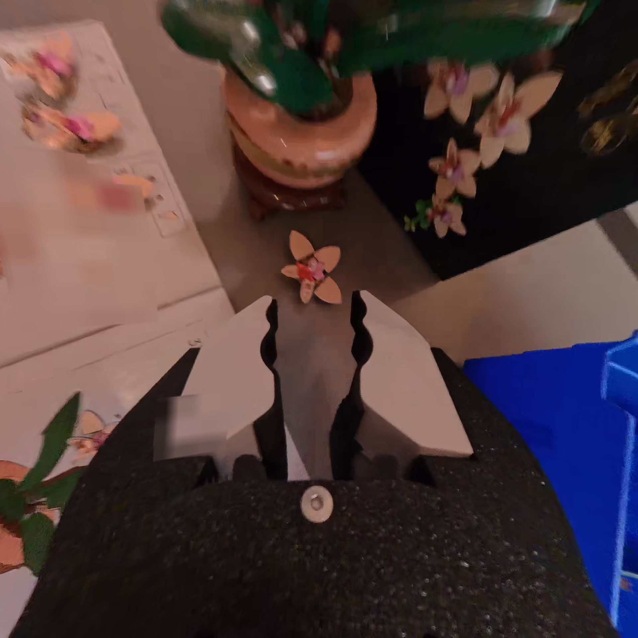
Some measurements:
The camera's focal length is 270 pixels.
The range from the camera to pixel (522, 384) is 151 mm.
The range from the camera to pixel (346, 157) is 138 mm.
The range from the camera to pixel (118, 351) is 162 mm.
The range from the camera to pixel (526, 242) is 148 mm.
The range from the camera to pixel (53, 3) is 179 mm.
The range from the camera to pixel (362, 28) is 98 mm.
As far as I can tell, pixel (167, 179) is 182 mm from the camera.
